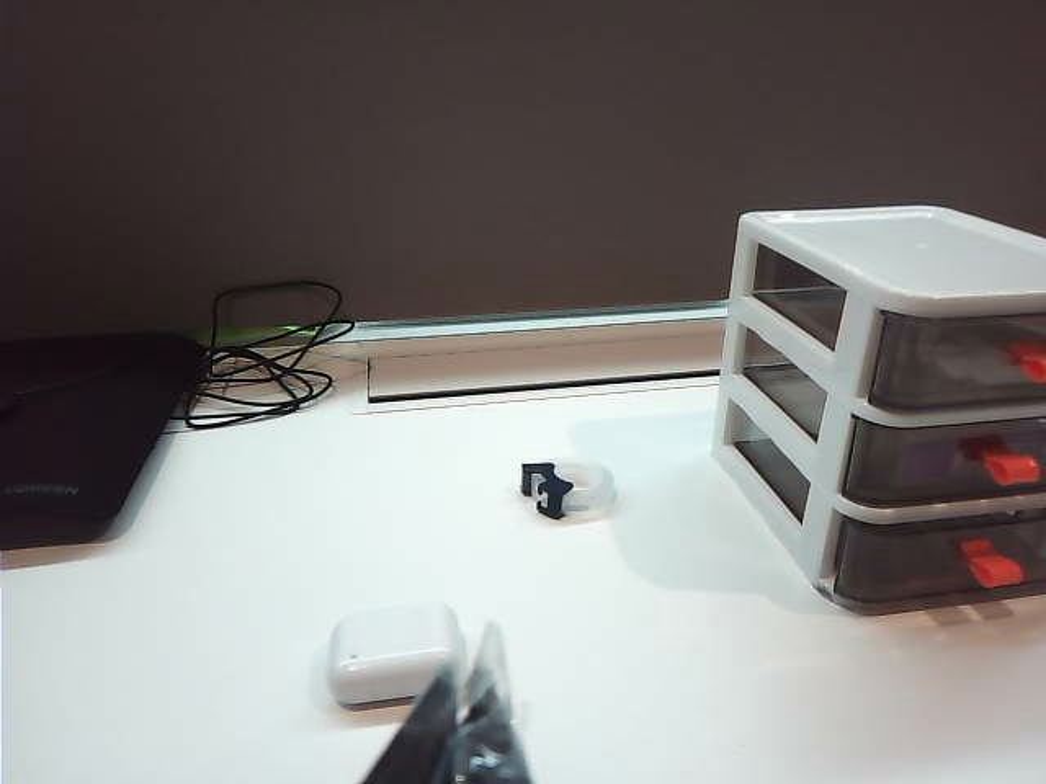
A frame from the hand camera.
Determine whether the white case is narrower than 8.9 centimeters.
yep
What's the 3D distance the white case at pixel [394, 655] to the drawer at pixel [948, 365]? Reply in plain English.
Roughly 25.9 centimeters.
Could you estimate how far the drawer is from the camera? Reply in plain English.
It's 31.0 centimeters away.
